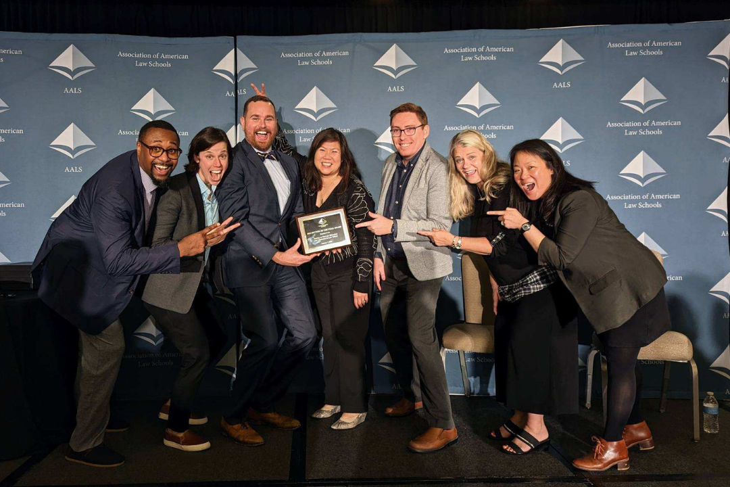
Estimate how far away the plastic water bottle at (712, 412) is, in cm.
321.1
